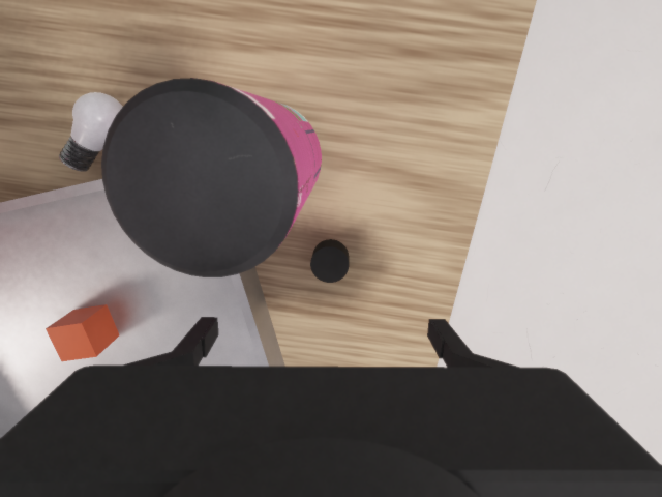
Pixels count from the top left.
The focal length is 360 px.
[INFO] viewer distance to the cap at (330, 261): 23.6 cm
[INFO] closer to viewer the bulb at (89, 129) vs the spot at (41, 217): The bulb at (89, 129)
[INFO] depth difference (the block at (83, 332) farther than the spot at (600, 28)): 4.3 cm
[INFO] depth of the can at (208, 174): 11.5 cm
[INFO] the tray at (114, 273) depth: 26.0 cm
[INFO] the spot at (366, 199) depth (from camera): 23.8 cm
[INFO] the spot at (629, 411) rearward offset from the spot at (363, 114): 6.3 cm
